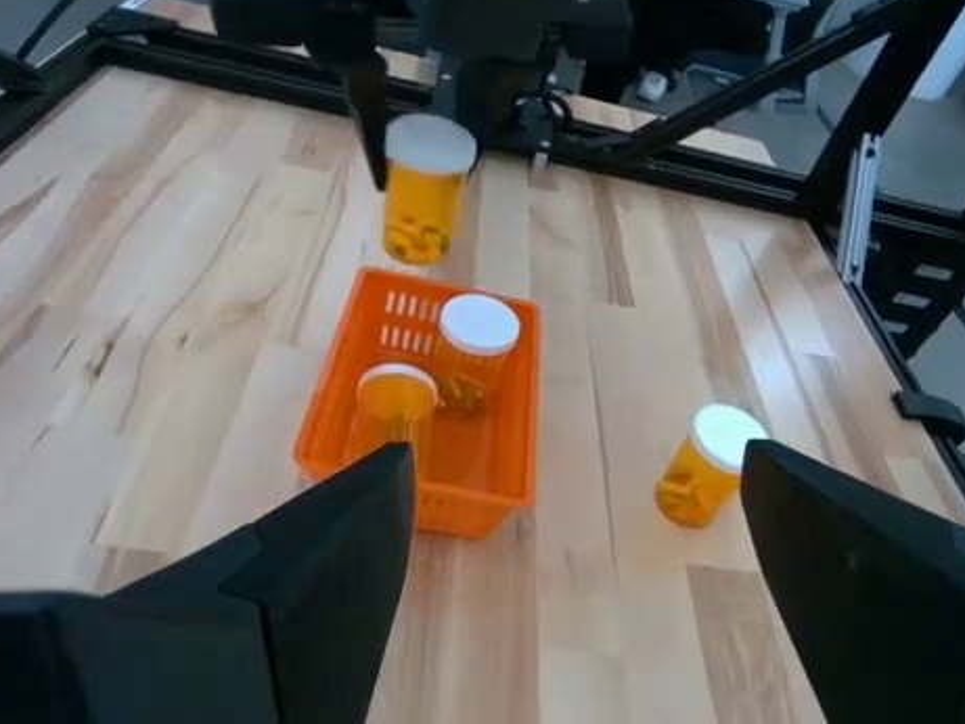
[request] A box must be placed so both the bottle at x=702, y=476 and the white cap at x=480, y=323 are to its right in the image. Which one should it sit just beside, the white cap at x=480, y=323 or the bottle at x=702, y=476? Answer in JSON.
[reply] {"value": "the white cap"}
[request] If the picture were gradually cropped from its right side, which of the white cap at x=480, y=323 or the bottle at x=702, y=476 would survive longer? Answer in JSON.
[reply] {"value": "the white cap"}
